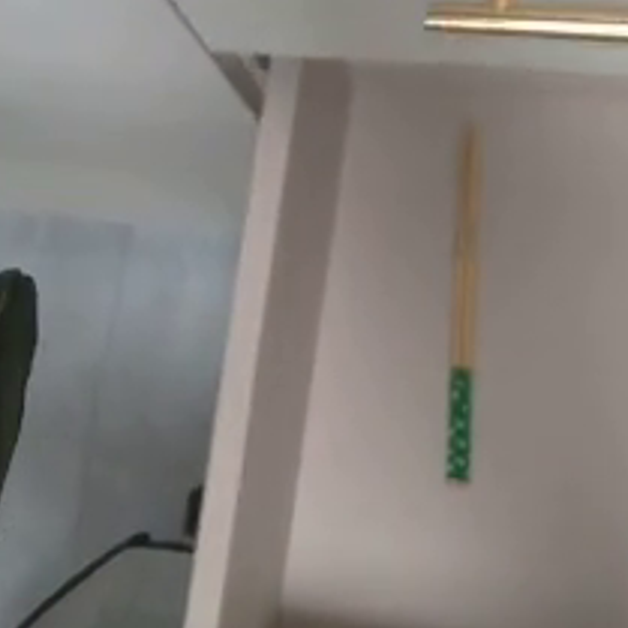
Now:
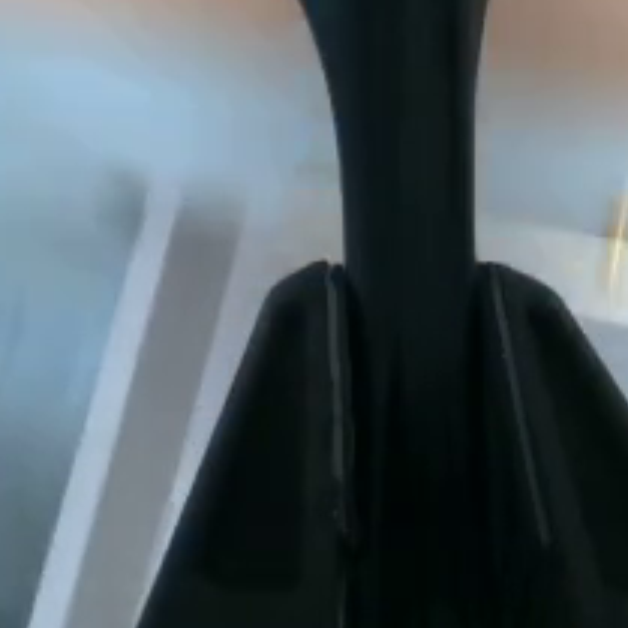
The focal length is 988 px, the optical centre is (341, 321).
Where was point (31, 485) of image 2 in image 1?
[156, 412]
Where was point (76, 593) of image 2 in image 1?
[245, 449]
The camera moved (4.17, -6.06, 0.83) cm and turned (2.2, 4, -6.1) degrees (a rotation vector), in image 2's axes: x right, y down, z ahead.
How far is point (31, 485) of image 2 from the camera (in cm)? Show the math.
Same point in image 1: (156, 412)
Lens distortion: small
Corrected for the turn = (156, 412) rotated by (-2.2, -4, 6.1) degrees = (72, 428)
Disparity in y = 428 - 485 = -57 px
Pixels from centre = 428 - 321 = 107 px
Depth = (focal length * move down - pixels from centre * move ahead) / disparity = (988 * (-6.06) - 107 * 0.83) / (-57) = (-5987.28 - 88.81) / (-57) = -6076.09 / (-57) = 106.6 cm
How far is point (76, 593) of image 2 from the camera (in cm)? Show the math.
Same point in image 1: (245, 449)
Lens distortion: small
Corrected for the turn = (245, 449) rotated by (-2.2, -4, 6.1) degrees = (159, 474)
Disparity in y = 474 - 593 = -119 px
Pixels from centre = 474 - 321 = 153 px
Depth = (focal length * move down - pixels from centre * move ahead) / disparity = (988 * (-6.06) - 153 * 0.83) / (-119) = (-5987.28 - 126.99) / (-119) = -6114.27 / (-119) = 51.4 cm
